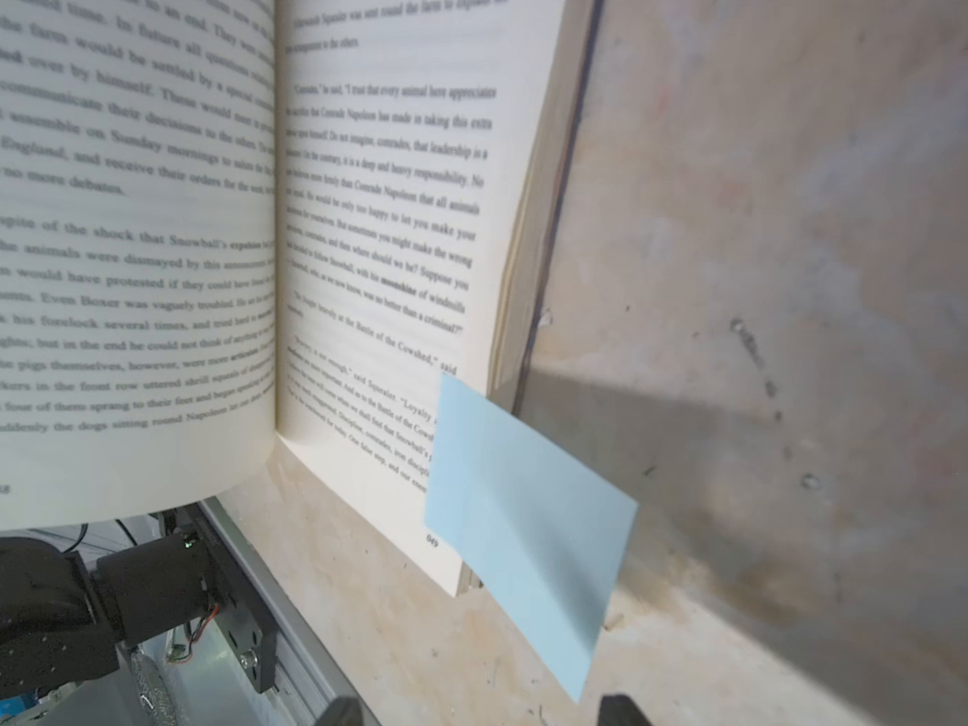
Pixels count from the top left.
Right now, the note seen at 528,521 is 38 mm from the gripper tips.
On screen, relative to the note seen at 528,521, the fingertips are lower.
